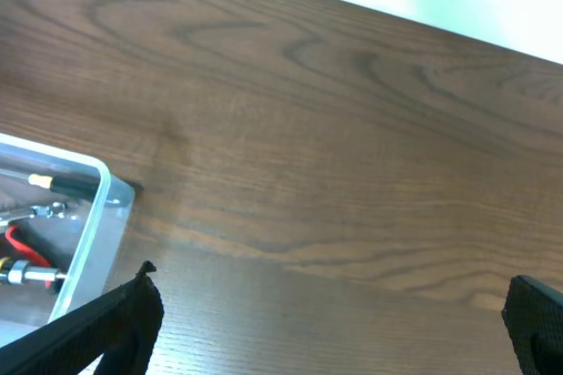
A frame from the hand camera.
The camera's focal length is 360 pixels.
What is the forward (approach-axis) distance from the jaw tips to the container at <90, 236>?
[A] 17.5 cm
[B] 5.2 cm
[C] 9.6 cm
[A]
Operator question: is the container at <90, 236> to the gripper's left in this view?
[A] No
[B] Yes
[B]
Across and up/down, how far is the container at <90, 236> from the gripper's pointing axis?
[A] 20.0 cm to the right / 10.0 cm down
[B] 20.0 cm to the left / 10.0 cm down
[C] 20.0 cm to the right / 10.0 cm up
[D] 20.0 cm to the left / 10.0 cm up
[B]
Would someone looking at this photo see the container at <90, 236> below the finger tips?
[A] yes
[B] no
[B]
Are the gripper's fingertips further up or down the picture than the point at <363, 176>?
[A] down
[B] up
[A]
